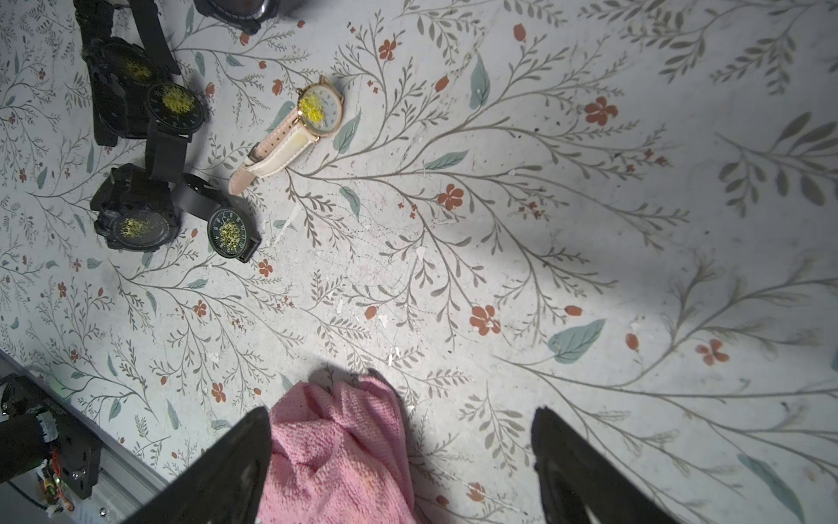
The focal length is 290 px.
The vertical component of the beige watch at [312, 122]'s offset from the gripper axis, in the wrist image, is 3 inches up.
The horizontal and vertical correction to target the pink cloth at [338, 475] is 2 inches to the left and 4 inches down.
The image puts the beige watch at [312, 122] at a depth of 8 inches.
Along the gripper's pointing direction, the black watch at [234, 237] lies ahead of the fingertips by 6 inches.
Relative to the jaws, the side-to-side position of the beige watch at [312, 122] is 3 inches to the left.
